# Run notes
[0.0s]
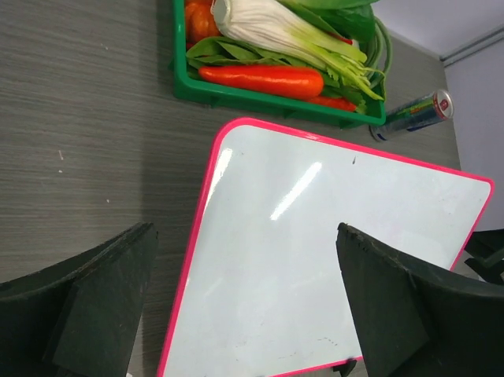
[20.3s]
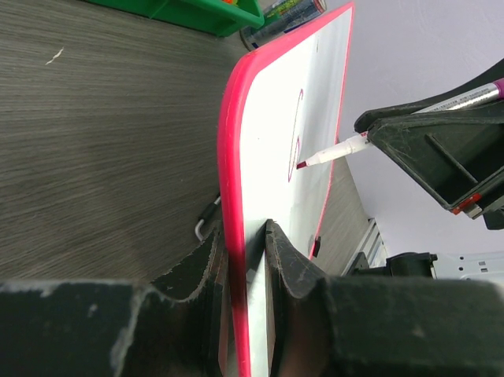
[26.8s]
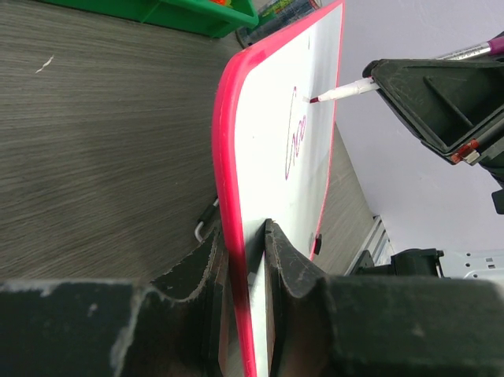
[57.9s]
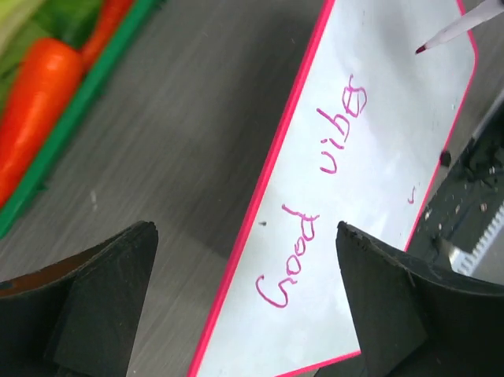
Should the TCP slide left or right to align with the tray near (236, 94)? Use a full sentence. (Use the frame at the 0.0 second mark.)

To bring the tool in line with the tray near (236, 94), nudge it left.

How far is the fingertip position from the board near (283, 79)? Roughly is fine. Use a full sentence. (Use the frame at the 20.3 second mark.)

From the fingertips, the distance to the board near (283, 79) comes to 7 cm.

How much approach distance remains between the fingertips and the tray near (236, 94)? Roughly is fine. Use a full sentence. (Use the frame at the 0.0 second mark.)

Counting only the direction the gripper points, the tray near (236, 94) is ahead of the jaw tips by 25 cm.

